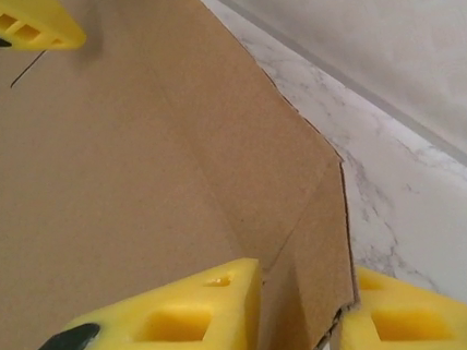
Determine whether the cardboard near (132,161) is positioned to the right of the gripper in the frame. no
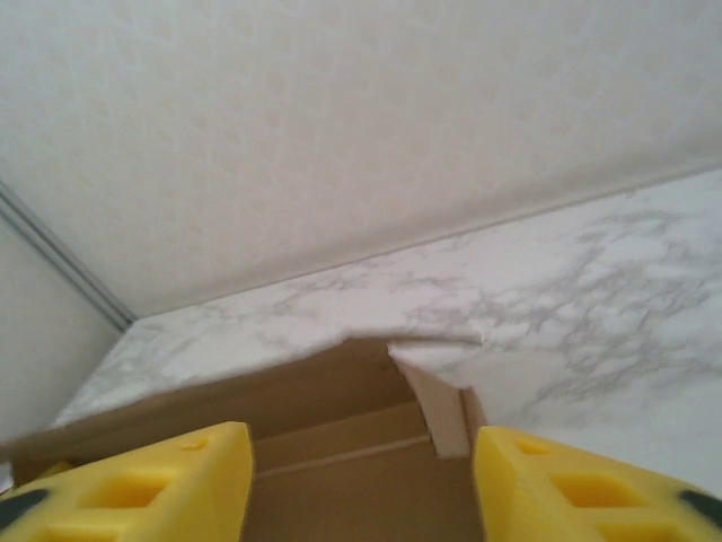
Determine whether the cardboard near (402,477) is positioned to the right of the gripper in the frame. yes
